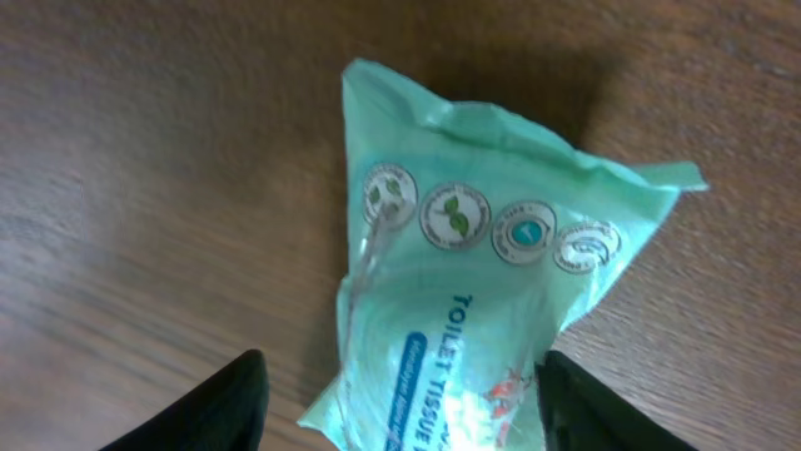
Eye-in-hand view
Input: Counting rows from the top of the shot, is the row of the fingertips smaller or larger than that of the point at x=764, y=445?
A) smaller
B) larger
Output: A
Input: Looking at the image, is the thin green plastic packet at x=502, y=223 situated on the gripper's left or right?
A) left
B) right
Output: B
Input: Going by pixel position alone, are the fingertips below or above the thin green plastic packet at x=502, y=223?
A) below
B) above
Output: A
